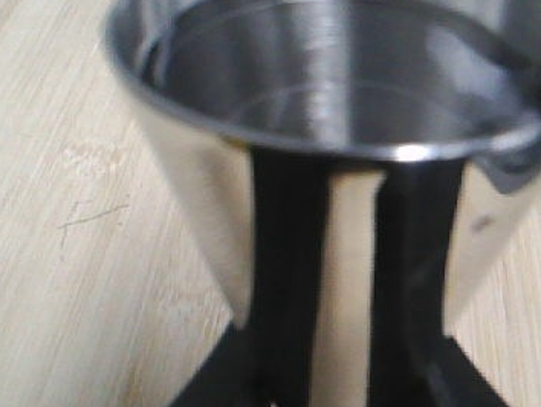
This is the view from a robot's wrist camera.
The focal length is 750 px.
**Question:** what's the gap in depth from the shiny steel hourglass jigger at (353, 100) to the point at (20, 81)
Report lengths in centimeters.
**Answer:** 16.1

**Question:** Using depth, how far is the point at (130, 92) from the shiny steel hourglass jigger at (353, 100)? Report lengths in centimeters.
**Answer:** 4.1

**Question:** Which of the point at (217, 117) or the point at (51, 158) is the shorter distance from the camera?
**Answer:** point at (217, 117)

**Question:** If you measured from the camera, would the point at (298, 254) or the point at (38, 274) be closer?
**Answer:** point at (298, 254)

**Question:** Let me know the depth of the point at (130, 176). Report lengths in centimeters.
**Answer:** 23.8

